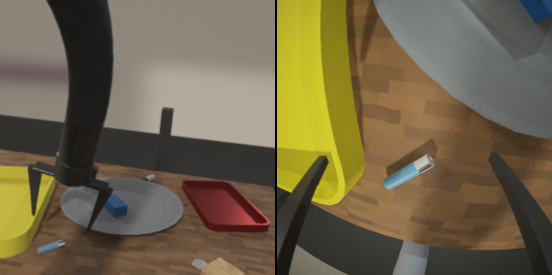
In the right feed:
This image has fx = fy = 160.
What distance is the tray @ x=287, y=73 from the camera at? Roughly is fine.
12 cm

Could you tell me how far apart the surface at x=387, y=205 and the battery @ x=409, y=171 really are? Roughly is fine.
6 cm

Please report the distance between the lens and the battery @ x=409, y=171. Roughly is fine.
11 cm

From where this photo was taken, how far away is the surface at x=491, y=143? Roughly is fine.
11 cm

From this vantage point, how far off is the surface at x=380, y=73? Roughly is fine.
10 cm

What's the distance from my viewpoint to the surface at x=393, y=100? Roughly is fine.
11 cm

